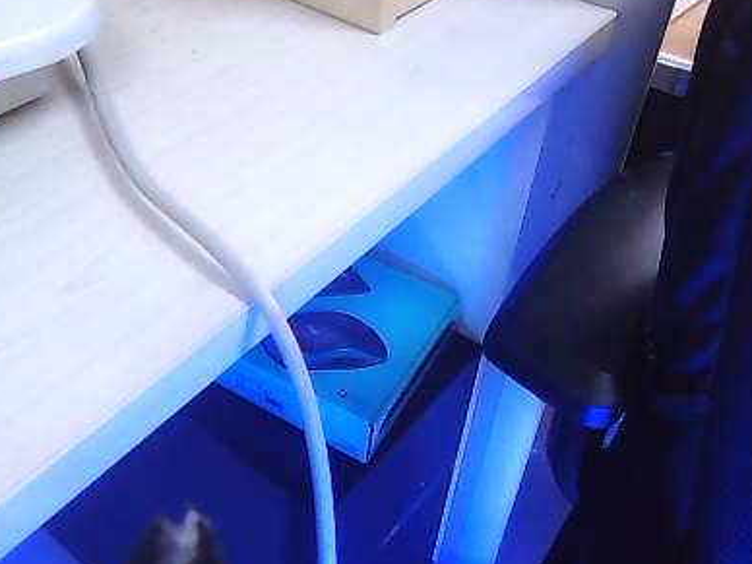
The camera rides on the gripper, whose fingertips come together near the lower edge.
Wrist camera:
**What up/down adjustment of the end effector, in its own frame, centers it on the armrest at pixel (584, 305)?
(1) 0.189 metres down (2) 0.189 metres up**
(1)

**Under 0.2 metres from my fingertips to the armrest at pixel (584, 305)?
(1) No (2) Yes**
(1)

